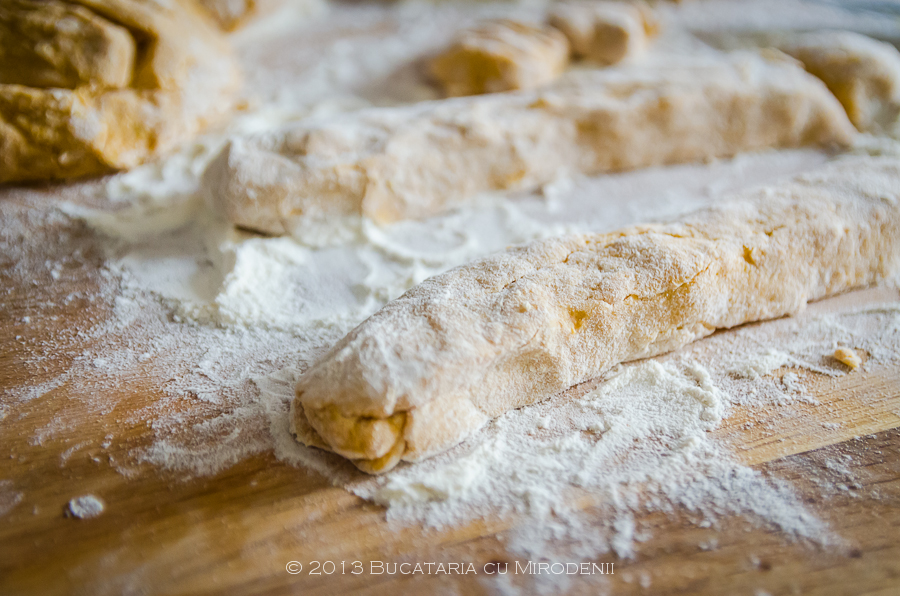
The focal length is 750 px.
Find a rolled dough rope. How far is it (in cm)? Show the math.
Position in the image: (519, 138)
Opposite edges: (204, 188), (829, 93)
Apparent size = sqrt((829 - 204)**2 + (188 - 93)**2) = 632 px
Physical size ~ 17.0 cm
Depth = focal length * physical size / apparent size = 750 * 17.0 / 632 = 20.2 cm
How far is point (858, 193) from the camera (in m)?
0.17
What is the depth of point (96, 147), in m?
0.19
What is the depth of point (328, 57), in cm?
26.0
